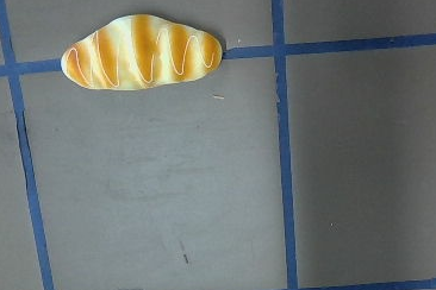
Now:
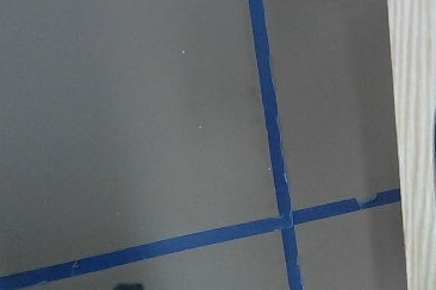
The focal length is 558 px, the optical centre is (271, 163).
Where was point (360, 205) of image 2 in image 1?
out of view
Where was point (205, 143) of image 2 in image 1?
out of view
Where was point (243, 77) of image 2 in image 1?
out of view
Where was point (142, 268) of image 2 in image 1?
[435, 50]
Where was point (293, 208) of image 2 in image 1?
out of view
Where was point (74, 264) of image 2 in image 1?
[390, 39]
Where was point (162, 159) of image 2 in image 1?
out of view
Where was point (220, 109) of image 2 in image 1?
out of view
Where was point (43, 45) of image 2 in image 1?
out of view
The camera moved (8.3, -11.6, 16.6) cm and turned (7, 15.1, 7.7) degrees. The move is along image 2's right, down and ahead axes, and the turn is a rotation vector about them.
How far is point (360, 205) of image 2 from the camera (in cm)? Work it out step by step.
Same point in image 1: out of view, so can't triangulate
Depth ≈ 40.1 cm
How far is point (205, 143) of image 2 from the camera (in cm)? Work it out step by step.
Same point in image 1: out of view, so can't triangulate
Depth ≈ 36.3 cm
